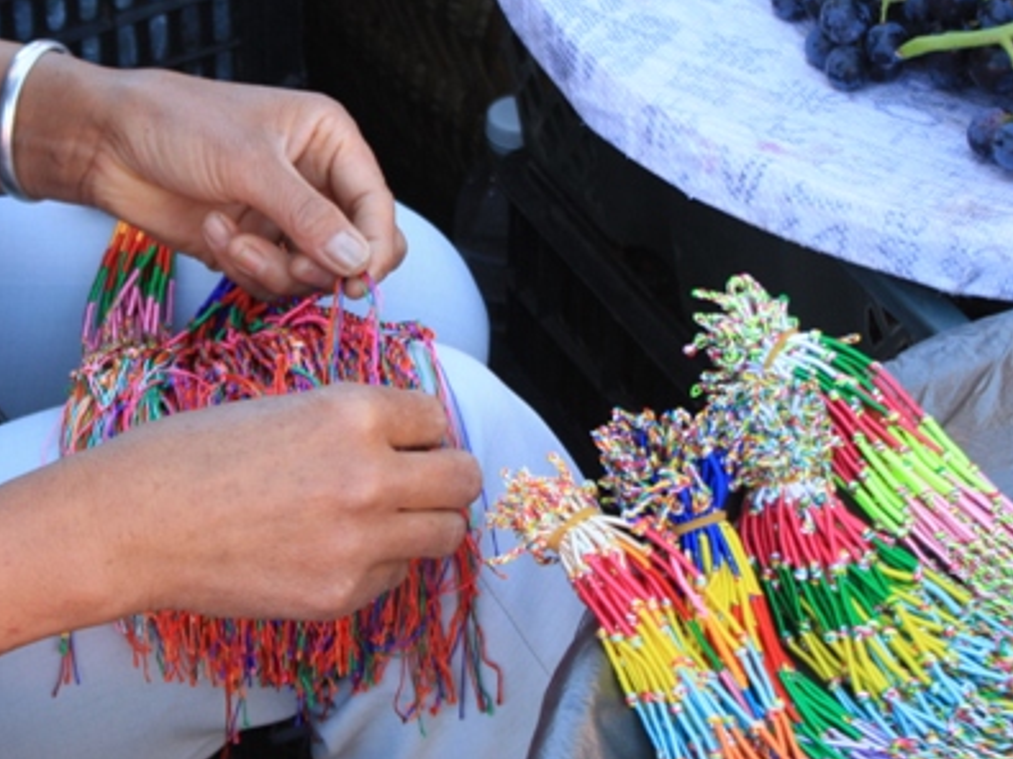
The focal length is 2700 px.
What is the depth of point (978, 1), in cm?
98.9
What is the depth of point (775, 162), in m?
0.984
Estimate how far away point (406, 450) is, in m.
0.942
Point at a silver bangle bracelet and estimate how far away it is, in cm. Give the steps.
Position in the image: (8, 114)
Edges: (3, 193), (34, 39)
Apparent size = sqrt((34 - 3)**2 + (193 - 39)**2) = 157 px
Real size ~ 6.5 cm
Distance from the camera = focal length * real size / apparent size = 2700 * 6.5 / 157 = 111.8 cm
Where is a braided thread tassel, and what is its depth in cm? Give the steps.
Position in the image: (255, 370)
Edges: (121, 226), (414, 714)
Apparent size = sqrt((414 - 121)**2 + (714 - 226)**2) = 569 px
Real size ~ 20.8 cm
Distance from the camera = focal length * real size / apparent size = 2700 * 20.8 / 569 = 98.7 cm
